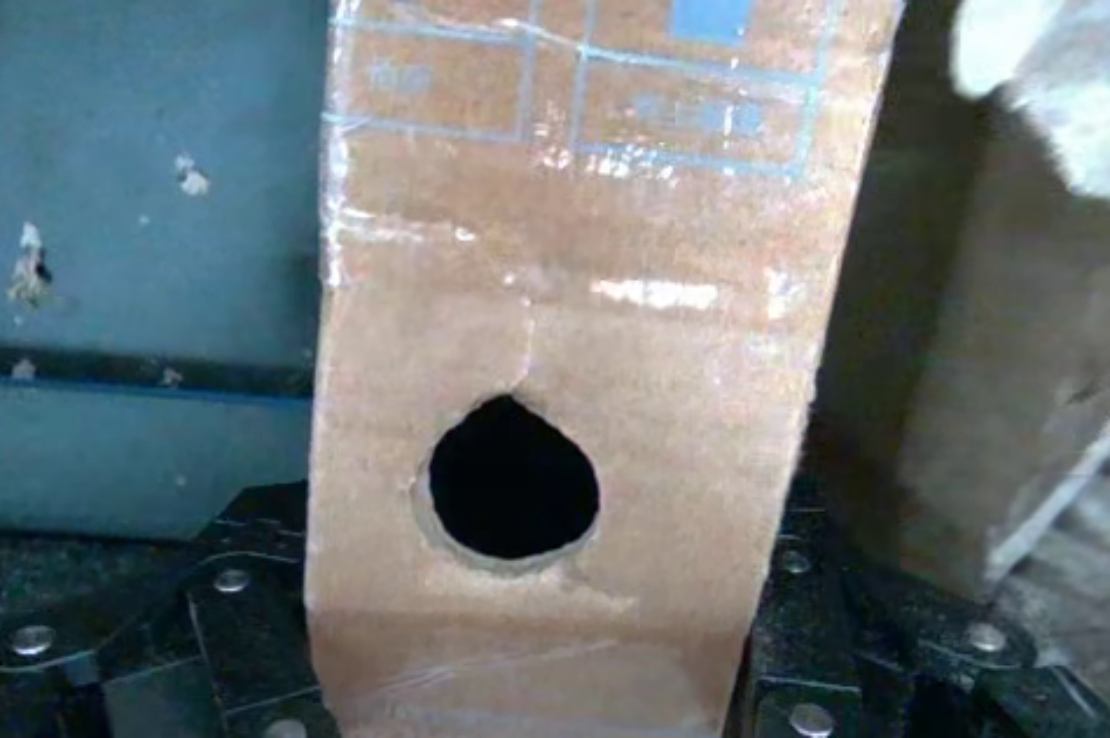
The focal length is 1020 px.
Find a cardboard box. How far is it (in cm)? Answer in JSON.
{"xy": [618, 5], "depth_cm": 8.9}
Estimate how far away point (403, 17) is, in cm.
8.9
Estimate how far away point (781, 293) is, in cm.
9.7
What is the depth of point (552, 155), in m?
0.093
